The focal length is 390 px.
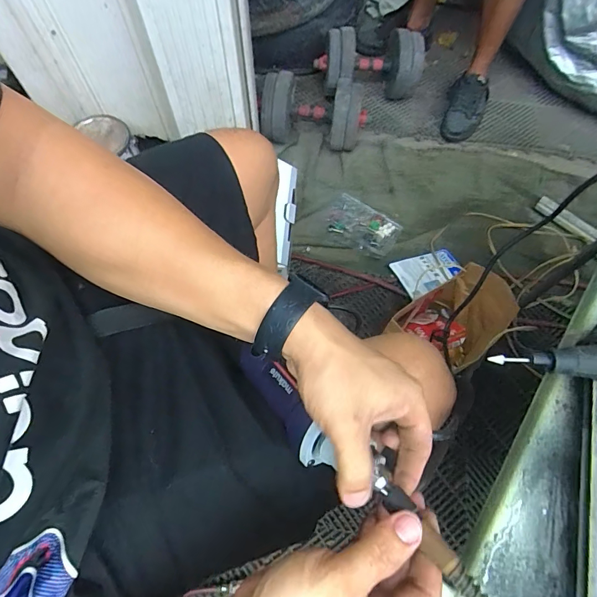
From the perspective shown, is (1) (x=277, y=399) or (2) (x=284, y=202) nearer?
(1) (x=277, y=399)

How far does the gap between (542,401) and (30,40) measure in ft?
3.66

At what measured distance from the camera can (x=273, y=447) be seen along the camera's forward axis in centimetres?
31.9

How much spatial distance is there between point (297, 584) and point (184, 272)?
0.21 meters

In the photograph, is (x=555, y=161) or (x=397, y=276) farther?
(x=555, y=161)

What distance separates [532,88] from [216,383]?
5.248 feet

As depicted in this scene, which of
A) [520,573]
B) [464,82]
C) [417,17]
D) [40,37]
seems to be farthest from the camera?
[417,17]

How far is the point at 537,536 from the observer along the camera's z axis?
274 millimetres

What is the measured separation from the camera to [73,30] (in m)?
0.83

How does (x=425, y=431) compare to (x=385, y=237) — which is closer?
(x=425, y=431)

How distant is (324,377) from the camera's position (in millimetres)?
254

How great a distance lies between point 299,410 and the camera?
31.6 cm

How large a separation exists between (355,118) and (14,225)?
1.05 metres

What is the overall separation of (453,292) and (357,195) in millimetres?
440

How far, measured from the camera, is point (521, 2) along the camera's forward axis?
1149 mm

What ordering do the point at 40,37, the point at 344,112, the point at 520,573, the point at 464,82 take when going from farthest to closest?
1. the point at 464,82
2. the point at 344,112
3. the point at 40,37
4. the point at 520,573

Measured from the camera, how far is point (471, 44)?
58.72 inches

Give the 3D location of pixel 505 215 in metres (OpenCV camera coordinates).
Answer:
(0.623, -0.251, 1.176)

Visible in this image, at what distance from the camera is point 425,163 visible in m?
1.26

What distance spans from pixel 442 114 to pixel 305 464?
1.33 meters

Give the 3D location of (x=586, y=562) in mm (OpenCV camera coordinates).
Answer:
(179, 164, 244)

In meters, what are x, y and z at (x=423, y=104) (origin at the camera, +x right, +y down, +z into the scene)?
(0.422, -0.654, 1.321)

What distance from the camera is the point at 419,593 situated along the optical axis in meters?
0.24
